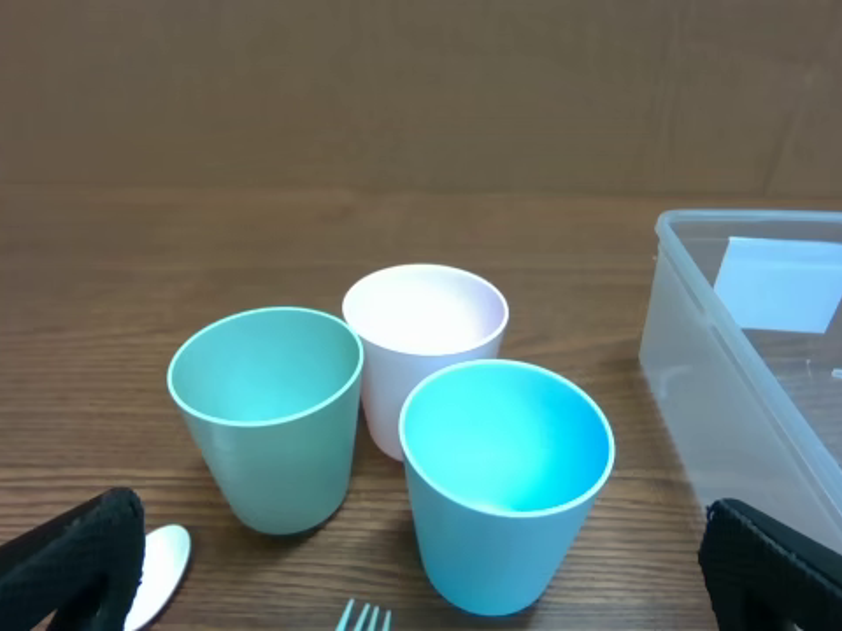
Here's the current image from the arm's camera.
**Question:** Viewed in portrait after an anticlockwise quarter-turn, does the teal cup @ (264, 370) lie toward the top or bottom?
**Answer:** bottom

**Question:** With sorted(objs, key=lambda o: -o.x), would the teal cup appear before or after a detection at the image's centre column?
**Answer:** after

